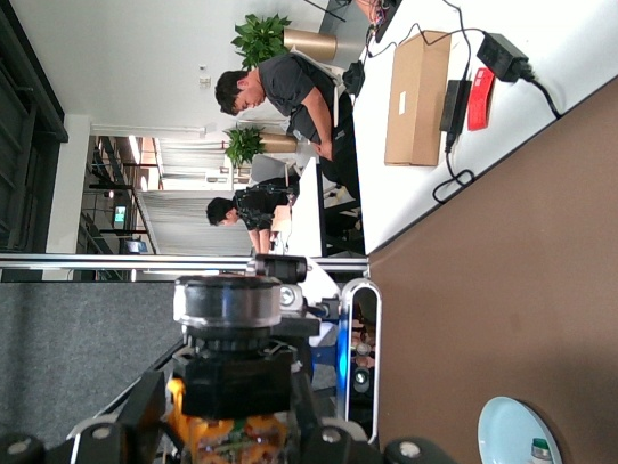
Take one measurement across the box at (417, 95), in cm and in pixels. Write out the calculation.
Real span ≈ 27.2 cm
Edge pixels: (410, 164), (423, 40)
Apparent span = √((423 - 410)² + (164 - 40)²) = 125 px
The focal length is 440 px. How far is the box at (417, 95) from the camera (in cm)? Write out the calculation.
Distance from the camera = focal length · real span / apparent span = 440 · 27.2 / 125 = 95.7 cm
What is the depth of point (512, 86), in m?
0.766
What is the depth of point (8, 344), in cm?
132.9
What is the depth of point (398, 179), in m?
1.212
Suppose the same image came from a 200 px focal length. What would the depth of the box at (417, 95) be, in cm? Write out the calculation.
Distance from the camera = focal length · real span / apparent span = 200 · 27.2 / 125 = 43.5 cm
